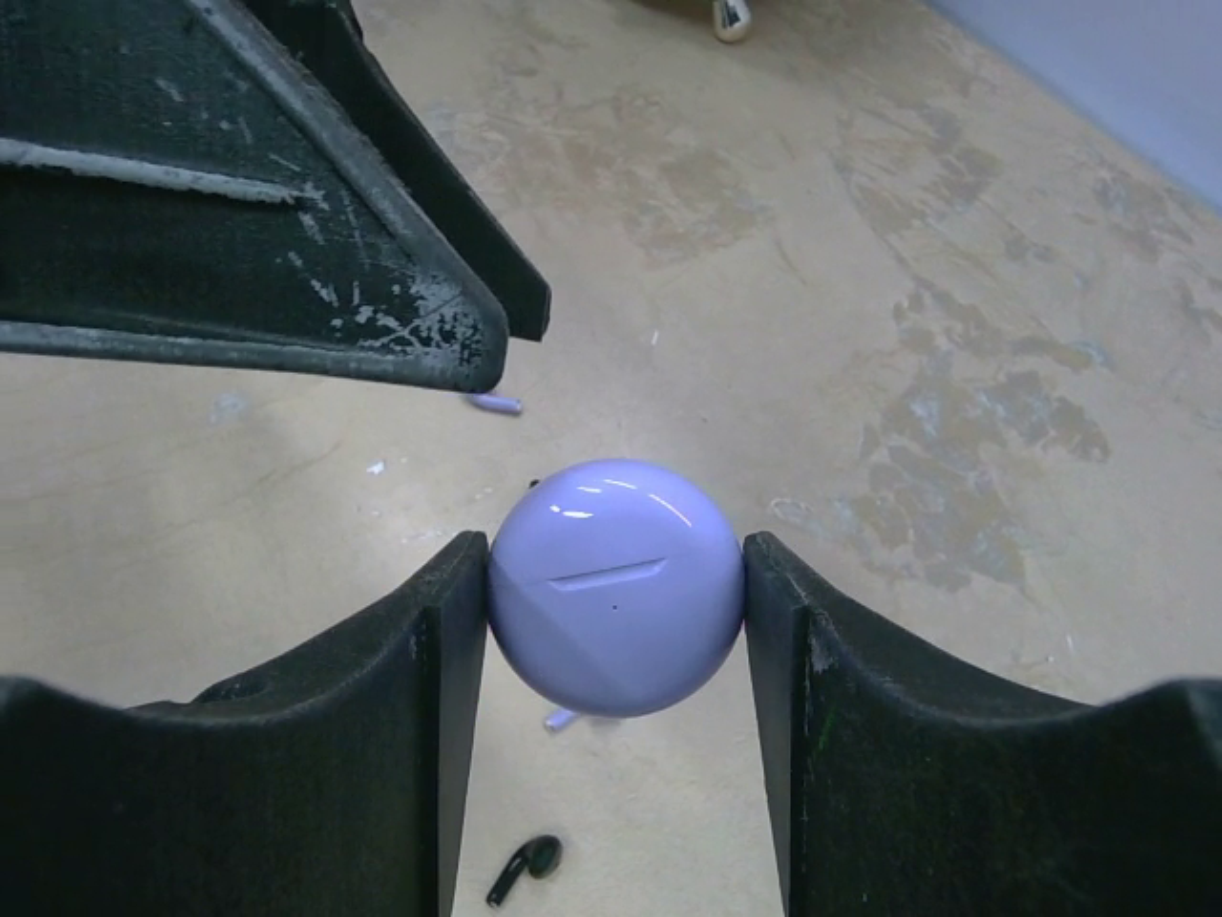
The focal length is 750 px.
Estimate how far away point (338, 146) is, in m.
0.100
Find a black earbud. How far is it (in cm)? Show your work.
Location: (537, 858)
Endpoints: (493, 886), (559, 844)
Span in the image = √((559 − 493)² + (886 − 844)²) = 78 px
Actual span ≈ 2.8 cm
Depth = focal length × actual span ÷ span in the image = 750 × 2.8 ÷ 78 = 26.9 cm
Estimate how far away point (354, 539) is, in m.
0.334
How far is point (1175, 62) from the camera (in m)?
0.439
